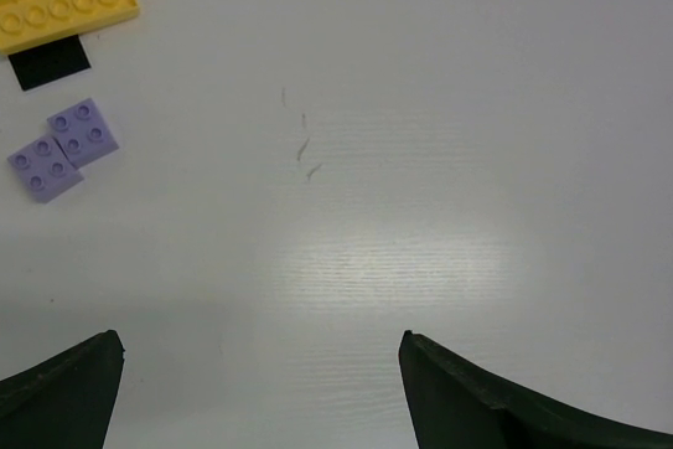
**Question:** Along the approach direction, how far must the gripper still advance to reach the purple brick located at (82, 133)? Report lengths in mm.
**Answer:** Something like 192 millimeters.

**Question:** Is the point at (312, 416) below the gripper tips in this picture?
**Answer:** Yes.

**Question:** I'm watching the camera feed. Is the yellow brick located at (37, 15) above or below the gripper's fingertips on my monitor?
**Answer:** The yellow brick located at (37, 15) appears above the gripper's fingertips in the photo.

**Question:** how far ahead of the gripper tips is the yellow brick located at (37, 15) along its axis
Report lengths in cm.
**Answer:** It's 25.2 centimeters.

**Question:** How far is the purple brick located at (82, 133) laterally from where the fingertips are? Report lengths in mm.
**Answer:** Roughly 119 millimeters left.

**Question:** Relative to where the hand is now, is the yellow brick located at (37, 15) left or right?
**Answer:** Hmm, left.

